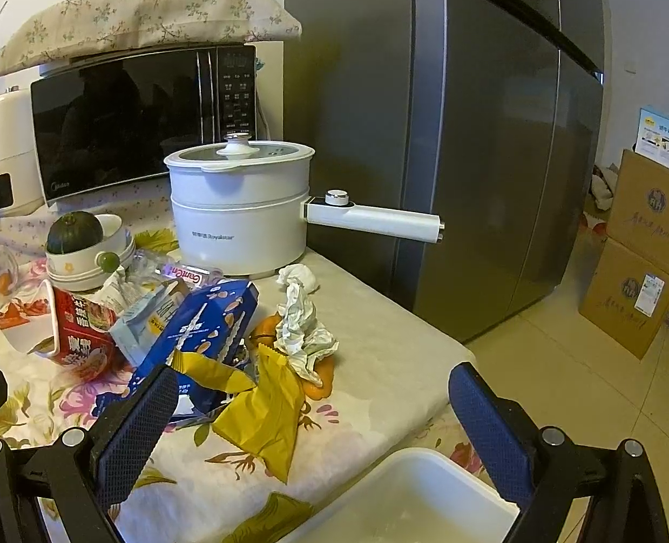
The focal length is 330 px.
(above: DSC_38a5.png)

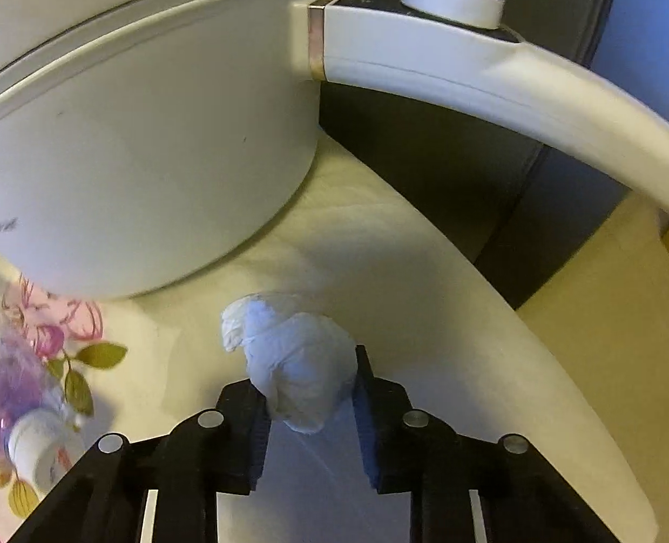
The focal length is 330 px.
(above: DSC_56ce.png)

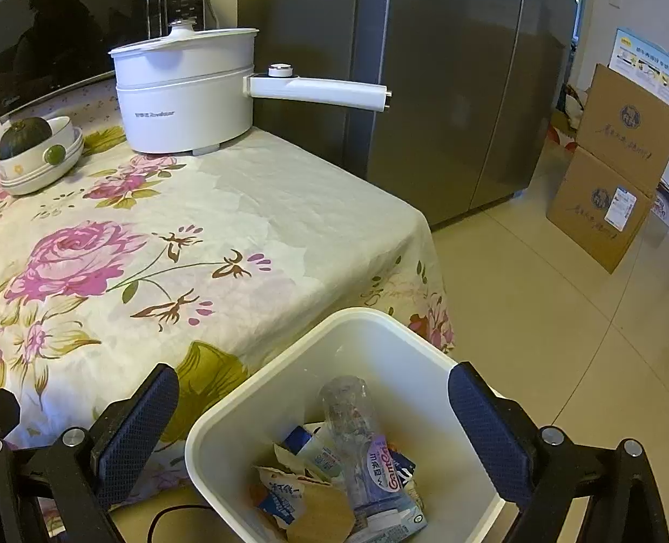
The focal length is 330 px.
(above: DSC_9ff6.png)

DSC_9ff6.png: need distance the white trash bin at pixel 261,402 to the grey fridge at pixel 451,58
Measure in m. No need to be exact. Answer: 0.60
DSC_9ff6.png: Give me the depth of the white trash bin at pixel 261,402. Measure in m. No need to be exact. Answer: 0.27
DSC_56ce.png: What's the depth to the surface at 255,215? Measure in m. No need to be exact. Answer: 0.14
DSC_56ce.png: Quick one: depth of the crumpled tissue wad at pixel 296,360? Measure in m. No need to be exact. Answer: 0.10
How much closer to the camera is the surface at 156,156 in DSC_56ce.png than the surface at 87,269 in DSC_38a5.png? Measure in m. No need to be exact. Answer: 0.31
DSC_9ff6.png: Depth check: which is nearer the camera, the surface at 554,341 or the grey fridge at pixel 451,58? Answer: grey fridge at pixel 451,58
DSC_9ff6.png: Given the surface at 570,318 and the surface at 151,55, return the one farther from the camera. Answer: surface at 570,318
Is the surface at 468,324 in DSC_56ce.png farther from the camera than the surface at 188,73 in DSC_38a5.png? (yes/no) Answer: No
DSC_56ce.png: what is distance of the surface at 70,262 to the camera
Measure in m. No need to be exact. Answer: 0.10
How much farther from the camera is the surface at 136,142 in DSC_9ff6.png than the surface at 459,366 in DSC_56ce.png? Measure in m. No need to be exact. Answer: 0.27
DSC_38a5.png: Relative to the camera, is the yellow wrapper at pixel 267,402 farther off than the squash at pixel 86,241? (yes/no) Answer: No
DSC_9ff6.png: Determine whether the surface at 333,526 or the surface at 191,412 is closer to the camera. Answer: surface at 191,412
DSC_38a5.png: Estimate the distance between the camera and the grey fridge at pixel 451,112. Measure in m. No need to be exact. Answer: 0.42
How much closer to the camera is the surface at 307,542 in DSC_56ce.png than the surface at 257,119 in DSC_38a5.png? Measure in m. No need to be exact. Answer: 0.51
